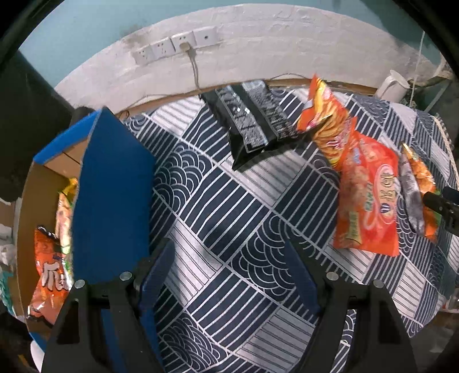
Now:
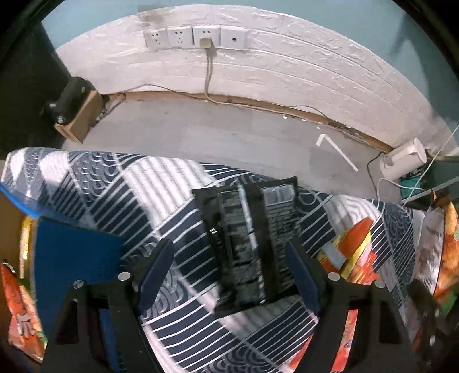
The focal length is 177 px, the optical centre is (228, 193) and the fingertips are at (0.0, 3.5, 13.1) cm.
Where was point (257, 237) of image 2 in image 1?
[245, 103]
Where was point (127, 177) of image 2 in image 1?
[154, 119]
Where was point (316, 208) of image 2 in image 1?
[287, 95]
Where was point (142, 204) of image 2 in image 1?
[167, 129]
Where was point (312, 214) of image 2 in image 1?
[285, 99]
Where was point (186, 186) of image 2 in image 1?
[195, 106]
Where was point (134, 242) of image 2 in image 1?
[165, 154]
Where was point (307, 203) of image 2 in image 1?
[279, 94]
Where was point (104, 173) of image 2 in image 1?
[136, 125]
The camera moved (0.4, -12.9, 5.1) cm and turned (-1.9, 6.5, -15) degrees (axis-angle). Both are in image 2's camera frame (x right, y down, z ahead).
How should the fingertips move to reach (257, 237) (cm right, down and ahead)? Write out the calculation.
Same point in image 1: (245, 103)
Lens distortion: too large to triangulate
Depth by eye: about 12.3 cm
Right of the camera = (x - centre x) * depth / focal length = (257 - 228) * 12.3 / 177 = 2.0 cm
Down from the camera = (y - centre y) * depth / focal length = (237 - 193) * 12.3 / 177 = 3.1 cm
Offset = (right, down, depth) - fingertips = (2.0, 3.1, 12.3) - (0.0, 3.5, 13.1) = (2.0, -0.4, -0.8) cm
Between the fingers? maybe
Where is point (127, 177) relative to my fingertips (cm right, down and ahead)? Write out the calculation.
Same point in image 1: (154, 119)
Lens distortion: too large to triangulate
Depth by eye: about 16.2 cm
Right of the camera: about -10.5 cm
Down from the camera: about -1.7 cm
Offset = (right, down, depth) - fingertips = (-10.5, -1.7, 16.2) - (0.0, 3.5, 13.1) = (-10.5, -5.2, 3.1) cm
Between the fingers? no
